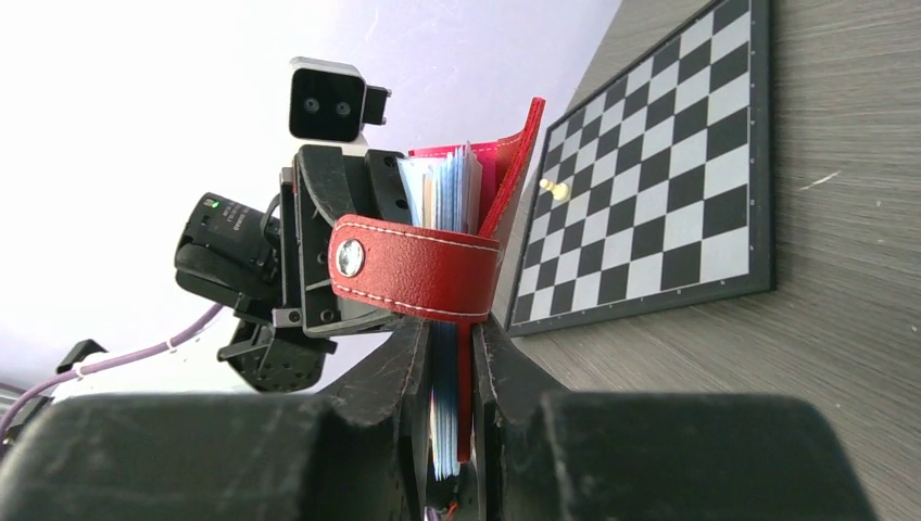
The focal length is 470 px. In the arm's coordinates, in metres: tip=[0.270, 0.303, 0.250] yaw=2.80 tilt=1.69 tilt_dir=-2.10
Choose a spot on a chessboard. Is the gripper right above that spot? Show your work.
Chessboard: pixel (651, 228)
Spot straight below the gripper: (865, 501)
Error right in the picture ≈ -0.013 m
Error up in the picture ≈ 0.227 m
Picture right, in the arm's axes = (cos(yaw), sin(yaw)) = (cos(2.80), sin(2.80)) = (-0.942, 0.335)
Picture up, in the arm's axes = (-sin(yaw), cos(yaw)) = (-0.335, -0.942)
Move = error right × picture right + error up × picture up = -0.013 × (-0.942, 0.335) + 0.227 × (-0.335, -0.942) = (-0.064, -0.218) m
Target = tip + move = (0.270, 0.303) + (-0.064, -0.218) = (0.206, 0.085) m
Length of the move = √((-0.064)² + (-0.218)²) = 0.227 m
Lined up (within 0.02 m)? 0.227 ≥ 0.02, so no
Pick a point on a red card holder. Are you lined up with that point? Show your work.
Red card holder: pixel (420, 271)
Spot straight below the gripper: (865, 501)
Error right in the picture ≈ 0.028 m (measured parallel to the ground, though from here the point appears left of the landing spot)
Error up in the picture ≈ -0.024 m (measured parallel to the ground, though from here the point appears above the landing spot)
Picture right, in the arm's axes = (cos(yaw), sin(yaw)) = (cos(2.80), sin(2.80)) = (-0.942, 0.335)
Picture up, in the arm's axes = (-sin(yaw), cos(yaw)) = (-0.335, -0.942)
Move = error right × picture right + error up × picture up = 0.028 × (-0.942, 0.335) + (-0.024) × (-0.335, -0.942) = (-0.018, 0.032) m
Target = tip + move = (0.270, 0.303) + (-0.018, 0.032) = (0.252, 0.335) m
Length of the move = √((-0.018)² + 0.032²) = 0.037 m
Lined up (within 0.02 m)? 0.037 ≥ 0.02, so no
